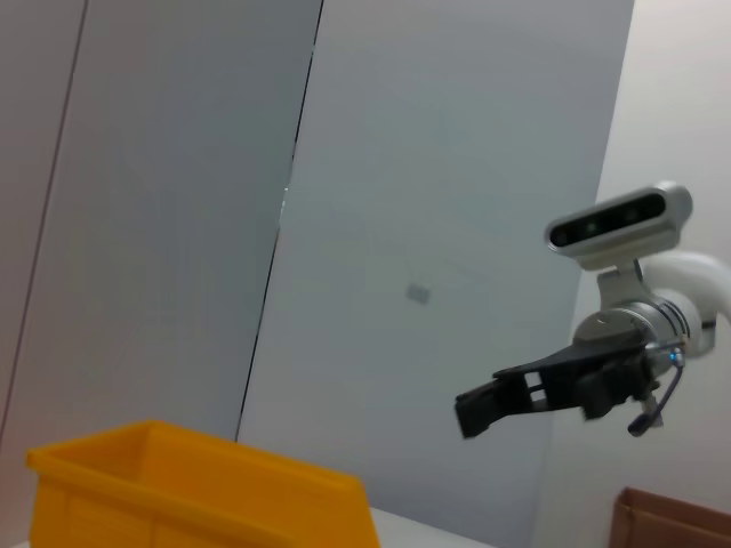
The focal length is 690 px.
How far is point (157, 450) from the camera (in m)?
0.55
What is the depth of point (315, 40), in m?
0.94
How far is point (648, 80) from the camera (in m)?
1.76
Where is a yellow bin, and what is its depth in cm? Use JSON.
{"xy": [155, 459], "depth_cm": 55.1}
